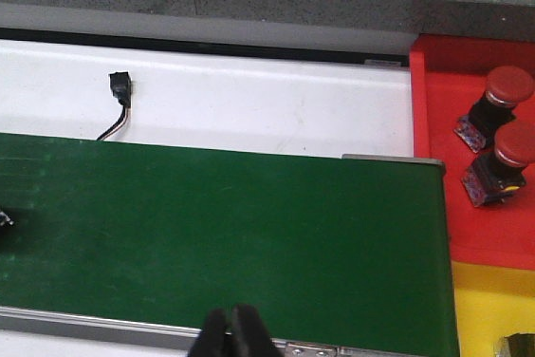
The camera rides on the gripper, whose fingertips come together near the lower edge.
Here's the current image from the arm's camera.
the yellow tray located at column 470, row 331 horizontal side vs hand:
right
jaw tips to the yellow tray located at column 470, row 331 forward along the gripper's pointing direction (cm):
21.6
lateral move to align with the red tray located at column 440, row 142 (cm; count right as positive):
19.8
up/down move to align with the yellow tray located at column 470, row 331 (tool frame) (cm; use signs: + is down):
14.2
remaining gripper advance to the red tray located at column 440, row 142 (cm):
35.2
